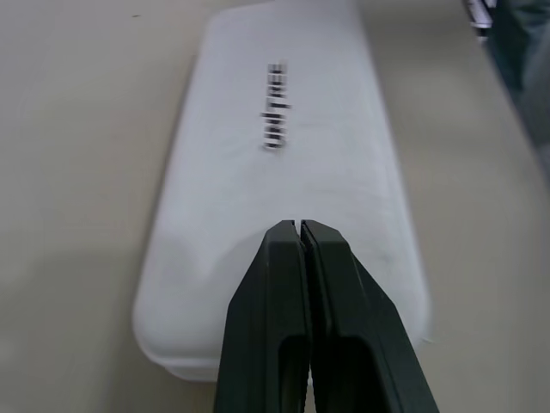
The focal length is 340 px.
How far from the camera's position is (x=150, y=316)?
93 millimetres

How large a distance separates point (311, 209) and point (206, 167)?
0.041m

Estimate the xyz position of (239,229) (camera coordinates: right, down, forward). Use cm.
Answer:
(-1.0, 0.6, 10.2)

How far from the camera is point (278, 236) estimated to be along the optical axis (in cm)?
7.8

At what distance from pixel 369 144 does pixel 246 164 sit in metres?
0.043

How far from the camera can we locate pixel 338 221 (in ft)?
0.327

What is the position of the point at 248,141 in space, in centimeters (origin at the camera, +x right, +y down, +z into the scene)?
(-0.9, -2.3, 12.0)

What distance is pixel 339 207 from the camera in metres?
0.102

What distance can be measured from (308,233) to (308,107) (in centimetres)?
6.1

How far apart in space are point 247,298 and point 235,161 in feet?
0.203

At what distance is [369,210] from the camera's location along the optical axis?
102 millimetres

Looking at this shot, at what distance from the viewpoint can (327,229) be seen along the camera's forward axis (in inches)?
3.26

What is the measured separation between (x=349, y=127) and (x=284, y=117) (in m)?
0.023

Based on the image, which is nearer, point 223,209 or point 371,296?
point 371,296

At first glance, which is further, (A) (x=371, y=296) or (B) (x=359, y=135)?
(B) (x=359, y=135)

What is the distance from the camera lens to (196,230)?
10.6 cm

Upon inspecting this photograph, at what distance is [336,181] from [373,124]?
30 millimetres

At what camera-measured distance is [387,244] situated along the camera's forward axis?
96 mm

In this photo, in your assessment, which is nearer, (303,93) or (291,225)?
(291,225)

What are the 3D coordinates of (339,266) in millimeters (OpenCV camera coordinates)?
(13, 12, 69)

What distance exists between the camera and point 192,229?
0.349ft
